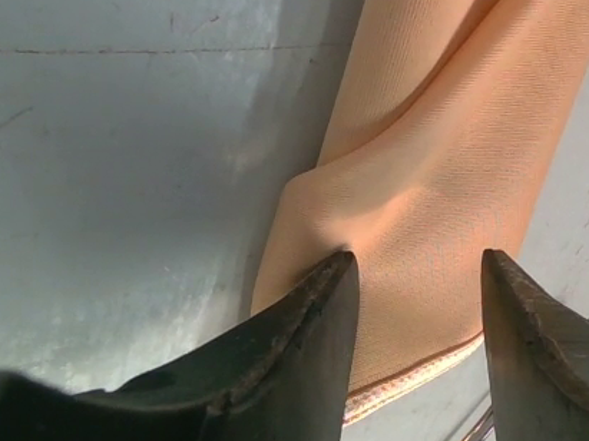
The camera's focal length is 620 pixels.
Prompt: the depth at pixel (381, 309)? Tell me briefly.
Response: The camera depth at pixel (381, 309) is 15.9 cm.

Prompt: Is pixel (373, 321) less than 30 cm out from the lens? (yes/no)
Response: yes

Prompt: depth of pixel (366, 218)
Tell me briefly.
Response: From the lens, pixel (366, 218) is about 13.7 cm away.

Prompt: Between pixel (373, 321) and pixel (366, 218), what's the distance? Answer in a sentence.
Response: The actual distance between pixel (373, 321) and pixel (366, 218) is close to 3.5 cm.

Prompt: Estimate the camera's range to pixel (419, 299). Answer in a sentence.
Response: From where the picture was taken, pixel (419, 299) is about 16.4 cm away.

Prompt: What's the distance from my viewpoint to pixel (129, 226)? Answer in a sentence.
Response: Seen from the camera, pixel (129, 226) lies at a depth of 11.7 cm.

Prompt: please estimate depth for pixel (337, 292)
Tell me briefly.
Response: Judging by eye, pixel (337, 292) is 12.4 cm from the camera.

